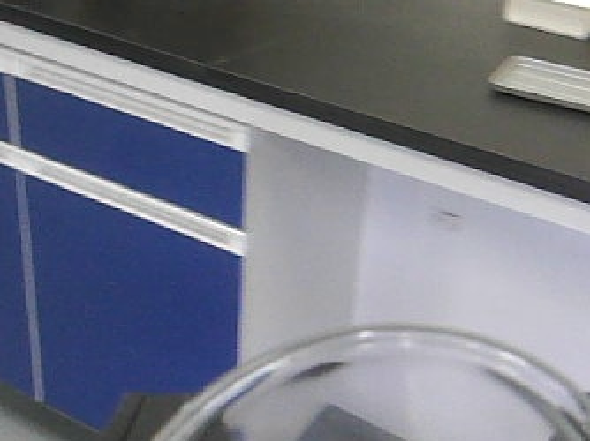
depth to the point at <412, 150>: 0.9 m
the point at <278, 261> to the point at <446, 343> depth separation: 1.1 m
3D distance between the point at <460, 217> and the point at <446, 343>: 1.2 m
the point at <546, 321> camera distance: 1.3 m
